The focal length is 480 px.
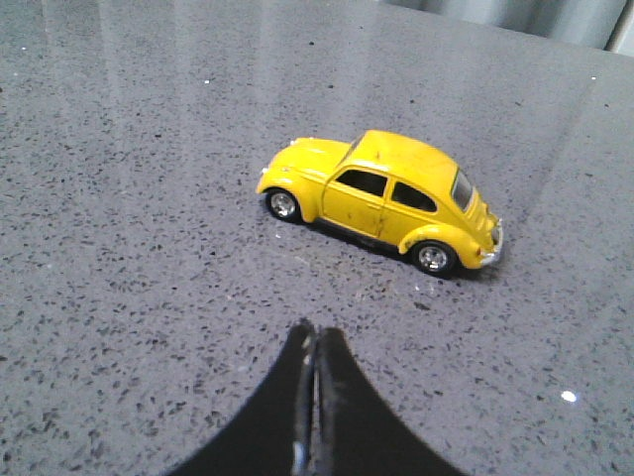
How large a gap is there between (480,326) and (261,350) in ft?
0.278

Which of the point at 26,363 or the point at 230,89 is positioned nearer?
the point at 26,363

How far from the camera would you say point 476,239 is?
0.643ft

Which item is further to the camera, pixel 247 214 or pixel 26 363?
pixel 247 214

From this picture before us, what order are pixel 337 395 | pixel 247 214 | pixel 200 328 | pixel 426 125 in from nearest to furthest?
pixel 337 395
pixel 200 328
pixel 247 214
pixel 426 125

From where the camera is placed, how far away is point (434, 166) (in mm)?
200

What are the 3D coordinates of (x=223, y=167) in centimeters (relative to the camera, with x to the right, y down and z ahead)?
(-5.0, -3.1, 24.8)

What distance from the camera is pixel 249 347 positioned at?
163 millimetres

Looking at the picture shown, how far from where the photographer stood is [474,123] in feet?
1.107

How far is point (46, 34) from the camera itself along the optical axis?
1.146ft

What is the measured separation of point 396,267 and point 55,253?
134 mm

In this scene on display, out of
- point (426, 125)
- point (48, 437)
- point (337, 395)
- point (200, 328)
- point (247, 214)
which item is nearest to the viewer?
point (337, 395)

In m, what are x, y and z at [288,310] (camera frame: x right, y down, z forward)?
(-0.012, 0.031, 0.178)

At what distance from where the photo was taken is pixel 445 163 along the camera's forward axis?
8.01 inches

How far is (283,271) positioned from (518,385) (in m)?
0.094

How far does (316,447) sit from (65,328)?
0.089 metres

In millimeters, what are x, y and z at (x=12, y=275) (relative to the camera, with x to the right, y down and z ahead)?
(-109, 17, 173)

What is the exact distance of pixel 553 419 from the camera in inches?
6.23

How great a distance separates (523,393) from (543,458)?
22 mm

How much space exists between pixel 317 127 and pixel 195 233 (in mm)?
125

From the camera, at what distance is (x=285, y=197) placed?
0.214 m

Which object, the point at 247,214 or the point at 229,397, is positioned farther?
the point at 247,214

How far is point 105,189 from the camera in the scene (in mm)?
219
